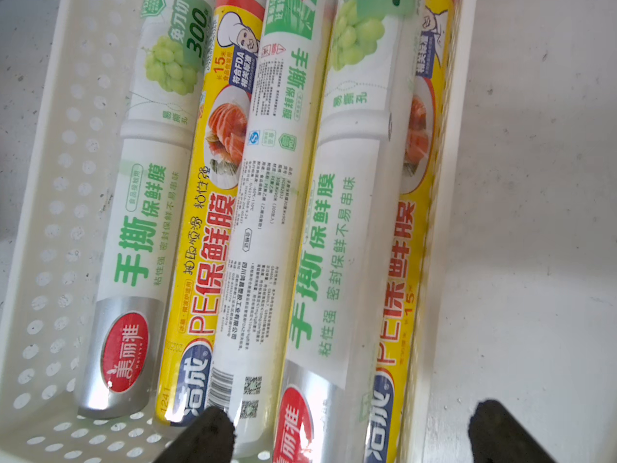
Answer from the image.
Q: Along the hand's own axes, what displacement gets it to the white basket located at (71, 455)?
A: left 169 mm, then down 113 mm, then forward 62 mm
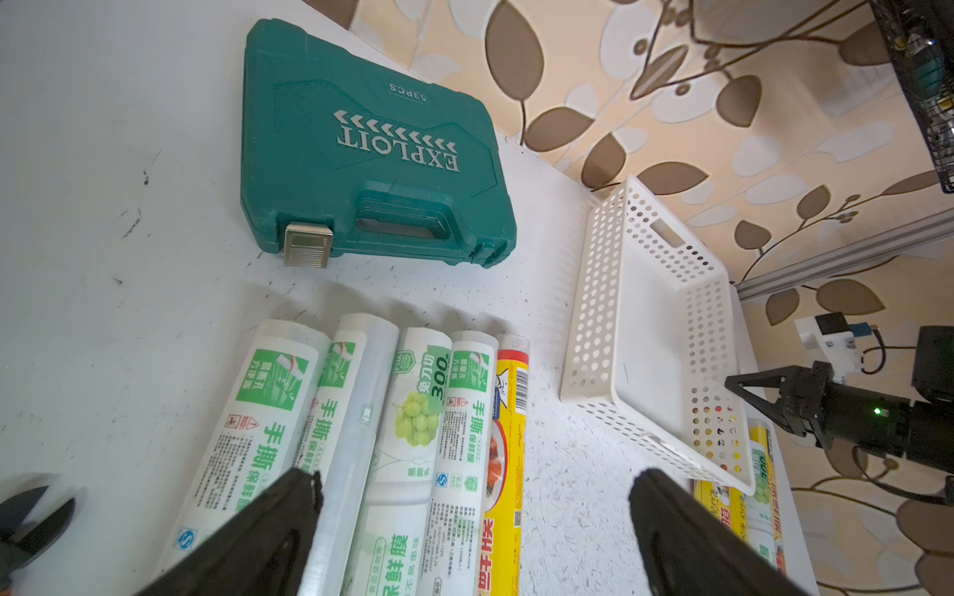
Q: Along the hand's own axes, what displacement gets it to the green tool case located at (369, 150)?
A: left 93 mm, then up 64 mm, then forward 250 mm
